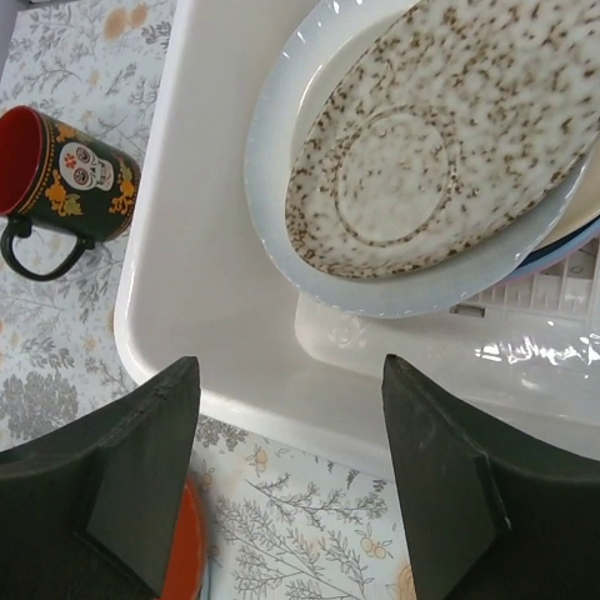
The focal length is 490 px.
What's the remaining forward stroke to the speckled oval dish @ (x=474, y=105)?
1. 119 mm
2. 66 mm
1. 119 mm
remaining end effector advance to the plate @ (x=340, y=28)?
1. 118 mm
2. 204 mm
2. 204 mm
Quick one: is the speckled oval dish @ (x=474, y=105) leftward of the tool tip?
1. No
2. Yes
1. No
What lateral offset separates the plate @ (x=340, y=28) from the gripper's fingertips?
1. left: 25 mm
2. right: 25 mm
2. right: 25 mm
